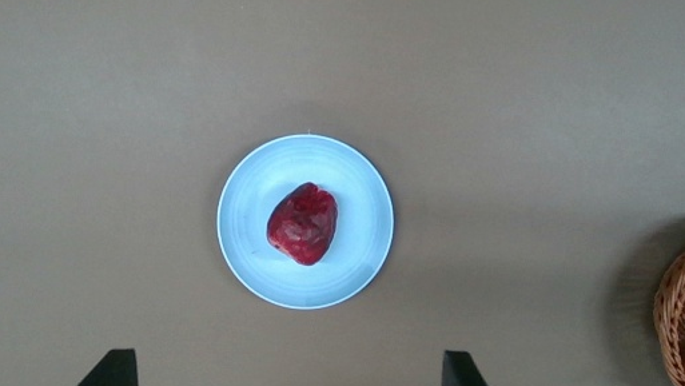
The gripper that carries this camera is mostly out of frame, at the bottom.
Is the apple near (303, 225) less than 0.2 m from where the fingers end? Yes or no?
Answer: no
